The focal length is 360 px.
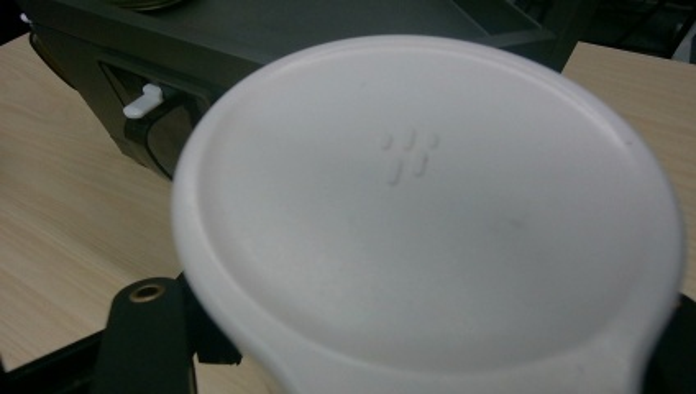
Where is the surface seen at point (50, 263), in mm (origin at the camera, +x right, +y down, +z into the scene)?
(-226, 51, 269)

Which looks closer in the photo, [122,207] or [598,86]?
[122,207]

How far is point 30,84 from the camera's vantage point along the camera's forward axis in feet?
1.36

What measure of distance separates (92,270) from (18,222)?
92mm

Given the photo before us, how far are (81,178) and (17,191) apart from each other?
0.05 meters

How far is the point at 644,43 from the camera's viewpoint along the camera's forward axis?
2004mm

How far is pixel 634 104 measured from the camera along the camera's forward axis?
0.41 meters

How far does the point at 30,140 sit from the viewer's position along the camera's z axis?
1.174 feet

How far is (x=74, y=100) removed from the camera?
397 millimetres

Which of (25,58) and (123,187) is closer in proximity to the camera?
(123,187)

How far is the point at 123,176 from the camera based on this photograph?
12.87 inches

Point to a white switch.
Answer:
[141,102]

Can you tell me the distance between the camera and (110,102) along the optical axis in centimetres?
26.1

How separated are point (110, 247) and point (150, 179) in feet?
0.23

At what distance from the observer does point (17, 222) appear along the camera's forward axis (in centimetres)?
29.4

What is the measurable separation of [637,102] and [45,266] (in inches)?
23.70

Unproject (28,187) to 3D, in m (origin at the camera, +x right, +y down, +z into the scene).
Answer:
(-0.286, -0.008, 0.318)
